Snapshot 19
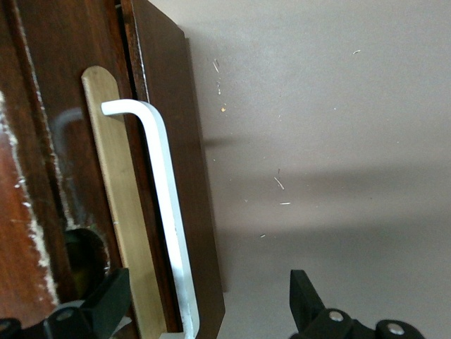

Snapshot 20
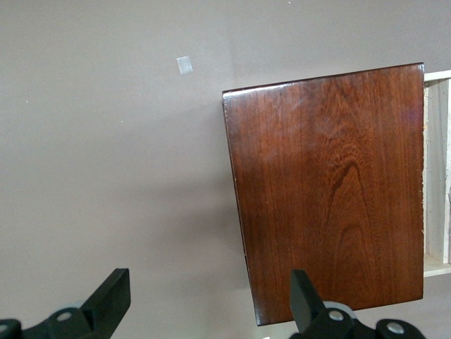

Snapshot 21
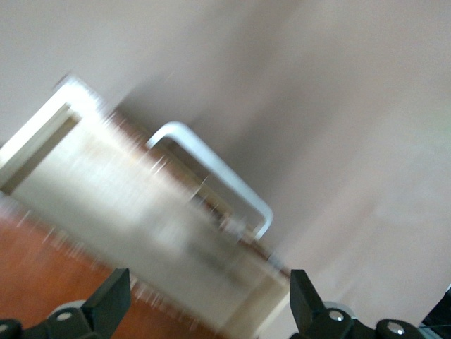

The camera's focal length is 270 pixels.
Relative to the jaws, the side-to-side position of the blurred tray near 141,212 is 7.9 centimetres to the left.
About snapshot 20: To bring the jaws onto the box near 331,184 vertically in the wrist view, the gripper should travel 2.9 centimetres up.
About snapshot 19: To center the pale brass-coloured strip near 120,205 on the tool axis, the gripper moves 5.1 centimetres to the left and 4.4 centimetres up.
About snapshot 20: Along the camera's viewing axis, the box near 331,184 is 36.6 centimetres out.
